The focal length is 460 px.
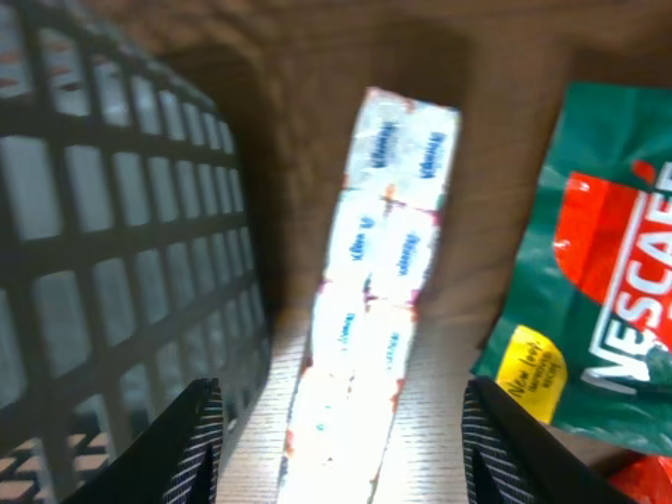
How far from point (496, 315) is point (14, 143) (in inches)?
10.83

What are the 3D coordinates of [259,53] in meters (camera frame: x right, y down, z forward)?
(-0.052, -0.136, 0.312)

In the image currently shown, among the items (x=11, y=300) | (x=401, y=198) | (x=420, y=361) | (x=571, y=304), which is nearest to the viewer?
(x=11, y=300)

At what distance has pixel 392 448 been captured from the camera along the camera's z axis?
332 mm

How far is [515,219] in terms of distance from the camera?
0.958 feet

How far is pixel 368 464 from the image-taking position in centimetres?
25.9

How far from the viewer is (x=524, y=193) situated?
0.947ft

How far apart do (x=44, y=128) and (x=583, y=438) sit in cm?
34.5

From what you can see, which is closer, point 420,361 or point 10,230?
point 10,230

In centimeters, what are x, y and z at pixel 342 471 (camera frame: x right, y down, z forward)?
(0.4, 12.7, 26.2)

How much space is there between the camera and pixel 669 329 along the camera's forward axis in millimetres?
227

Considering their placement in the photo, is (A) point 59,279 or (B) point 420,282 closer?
(A) point 59,279

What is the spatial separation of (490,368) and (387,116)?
6.57 inches

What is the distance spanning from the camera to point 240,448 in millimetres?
358

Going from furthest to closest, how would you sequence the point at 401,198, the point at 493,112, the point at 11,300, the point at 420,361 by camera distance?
the point at 420,361 > the point at 493,112 > the point at 401,198 > the point at 11,300

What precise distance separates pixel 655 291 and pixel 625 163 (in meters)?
0.070

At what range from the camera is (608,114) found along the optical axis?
0.790 feet

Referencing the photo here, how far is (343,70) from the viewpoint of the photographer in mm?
302

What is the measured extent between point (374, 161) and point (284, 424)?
0.219 m

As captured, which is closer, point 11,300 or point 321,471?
point 11,300

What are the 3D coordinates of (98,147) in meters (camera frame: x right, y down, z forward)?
(-0.077, -0.034, 0.150)

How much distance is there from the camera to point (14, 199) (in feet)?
0.371

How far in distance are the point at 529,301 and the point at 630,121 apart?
0.372ft
